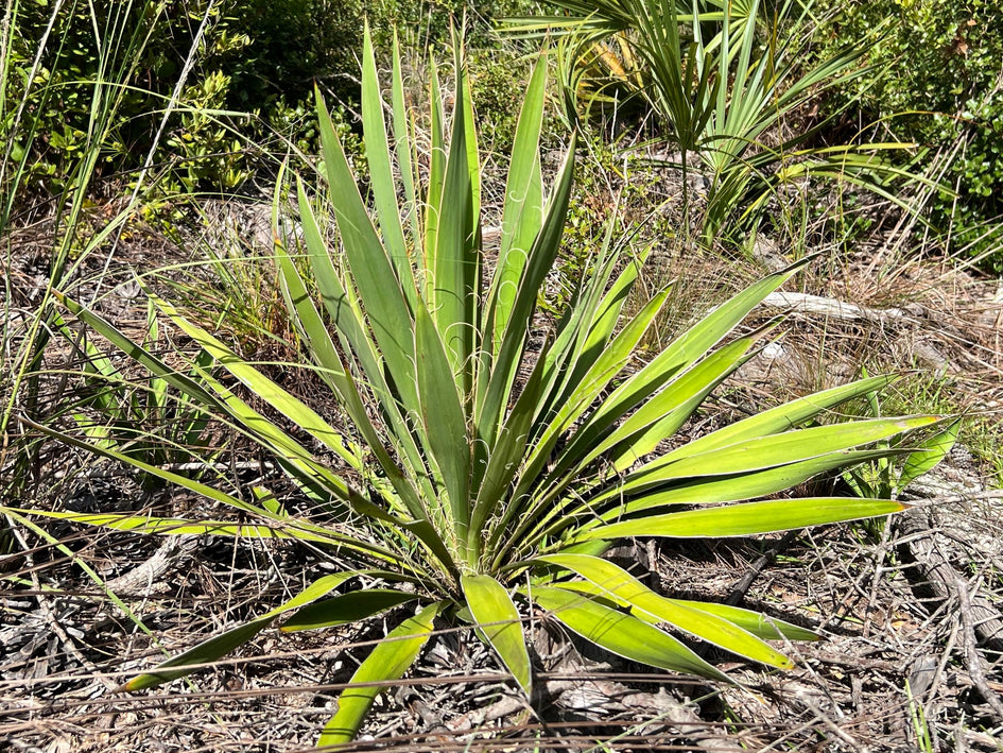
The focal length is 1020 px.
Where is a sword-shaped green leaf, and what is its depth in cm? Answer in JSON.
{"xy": [750, 517], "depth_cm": 89.5}
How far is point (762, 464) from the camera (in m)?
0.93
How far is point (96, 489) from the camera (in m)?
1.11
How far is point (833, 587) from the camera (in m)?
1.04
